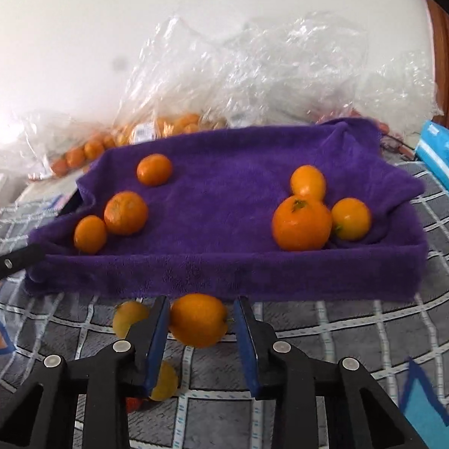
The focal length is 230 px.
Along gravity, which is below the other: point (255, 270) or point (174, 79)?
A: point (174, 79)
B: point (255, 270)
B: point (255, 270)
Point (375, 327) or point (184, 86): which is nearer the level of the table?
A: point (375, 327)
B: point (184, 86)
A: point (375, 327)
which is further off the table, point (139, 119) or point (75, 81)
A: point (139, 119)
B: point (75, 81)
B: point (75, 81)
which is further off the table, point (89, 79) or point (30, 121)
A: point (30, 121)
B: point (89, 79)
B: point (89, 79)
